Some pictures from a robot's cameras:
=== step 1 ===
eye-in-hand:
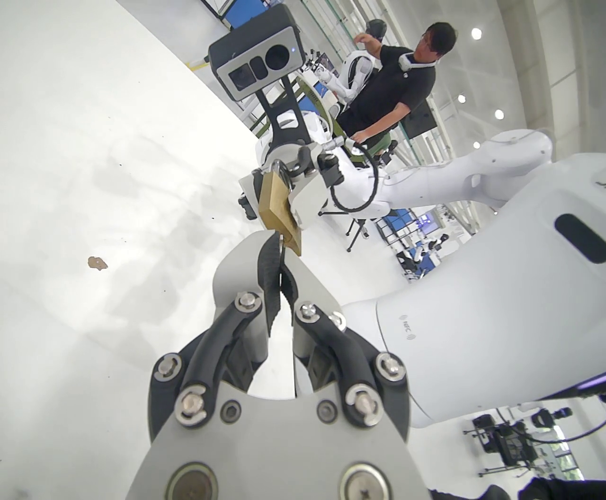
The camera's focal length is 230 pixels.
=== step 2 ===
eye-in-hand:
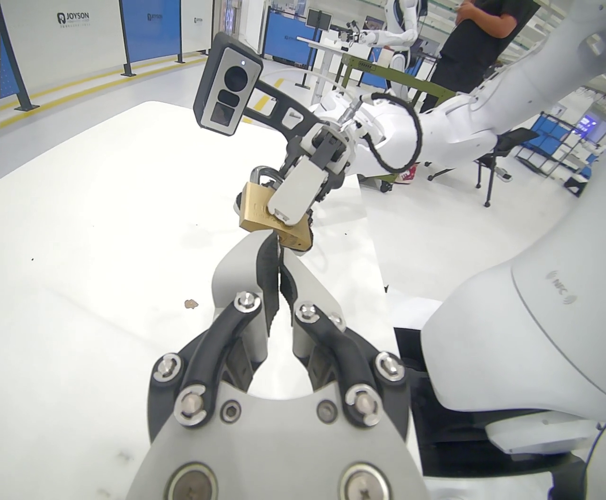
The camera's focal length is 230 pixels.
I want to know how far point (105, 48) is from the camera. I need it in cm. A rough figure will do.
211 centimetres
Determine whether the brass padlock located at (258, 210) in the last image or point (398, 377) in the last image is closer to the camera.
point (398, 377) in the last image
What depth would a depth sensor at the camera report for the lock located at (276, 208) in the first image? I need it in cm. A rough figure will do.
12 centimetres
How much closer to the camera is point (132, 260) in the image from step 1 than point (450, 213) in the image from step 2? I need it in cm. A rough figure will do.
187 centimetres
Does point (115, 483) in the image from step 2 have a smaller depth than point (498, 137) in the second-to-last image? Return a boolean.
true
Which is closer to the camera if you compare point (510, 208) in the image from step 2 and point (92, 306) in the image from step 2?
point (92, 306) in the image from step 2
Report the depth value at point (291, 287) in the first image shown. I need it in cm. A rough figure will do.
10 centimetres
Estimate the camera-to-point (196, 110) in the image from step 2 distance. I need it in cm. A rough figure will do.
19 centimetres
